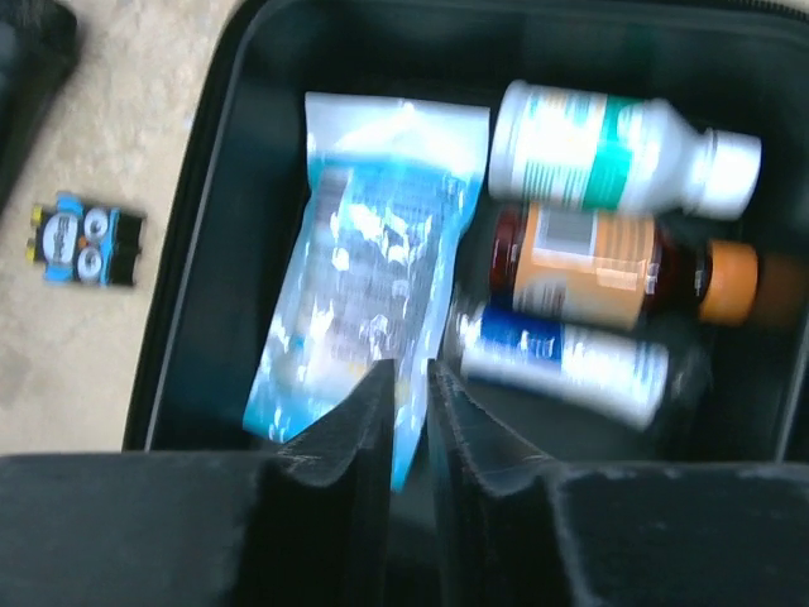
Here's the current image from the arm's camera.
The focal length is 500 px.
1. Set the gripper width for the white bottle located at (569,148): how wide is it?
4.3 centimetres.
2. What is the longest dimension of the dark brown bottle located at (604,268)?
9.9 centimetres.
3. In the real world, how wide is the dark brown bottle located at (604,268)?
4.2 centimetres.
